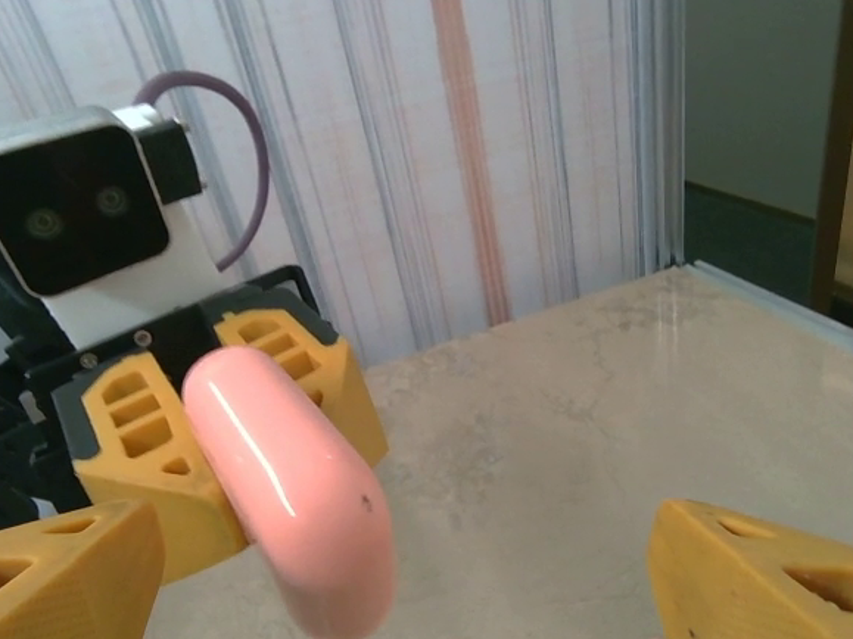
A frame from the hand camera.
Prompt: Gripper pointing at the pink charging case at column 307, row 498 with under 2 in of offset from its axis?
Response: Yes

